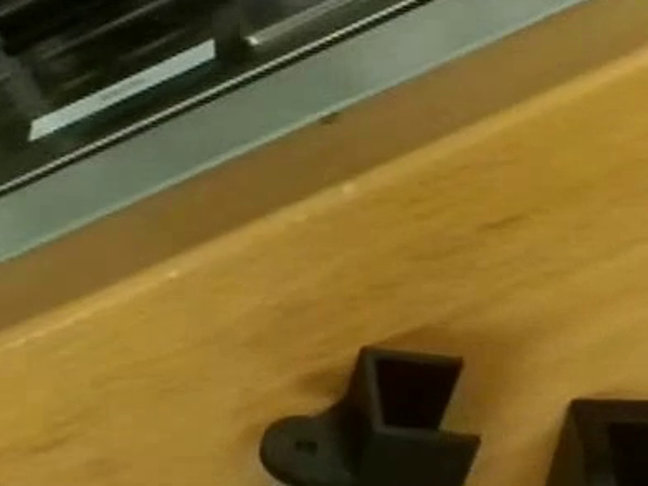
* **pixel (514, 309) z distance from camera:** 35.3 cm
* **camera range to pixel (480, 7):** 35.9 cm
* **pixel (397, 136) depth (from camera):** 33.1 cm
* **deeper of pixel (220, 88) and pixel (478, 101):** Pixel (220, 88)
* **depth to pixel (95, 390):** 36.1 cm
